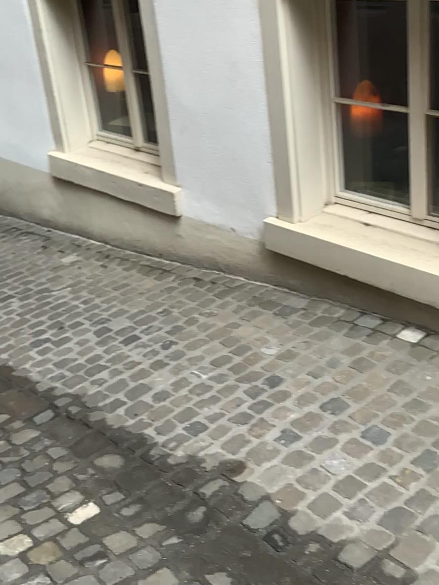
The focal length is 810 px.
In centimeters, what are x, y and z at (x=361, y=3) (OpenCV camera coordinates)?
(63, -129, 350)

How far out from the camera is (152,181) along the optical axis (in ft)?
14.9

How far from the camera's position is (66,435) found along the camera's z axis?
302 cm

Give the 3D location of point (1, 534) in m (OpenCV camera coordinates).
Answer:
(-0.64, 0.71, 2.51)

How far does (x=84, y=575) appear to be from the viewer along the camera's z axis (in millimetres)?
2287

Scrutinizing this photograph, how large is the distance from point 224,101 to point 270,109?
0.37 meters

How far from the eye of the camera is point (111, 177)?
492 cm

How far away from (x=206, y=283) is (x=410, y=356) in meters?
1.35

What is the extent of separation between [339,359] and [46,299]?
185 centimetres

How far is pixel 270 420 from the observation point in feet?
9.40

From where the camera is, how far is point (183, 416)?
2993 millimetres

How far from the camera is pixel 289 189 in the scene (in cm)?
361

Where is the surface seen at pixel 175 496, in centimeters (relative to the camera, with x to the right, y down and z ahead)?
(-13, 62, 256)

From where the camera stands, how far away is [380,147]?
400 centimetres

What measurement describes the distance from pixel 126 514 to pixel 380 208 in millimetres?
1845

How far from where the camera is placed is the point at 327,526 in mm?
2349
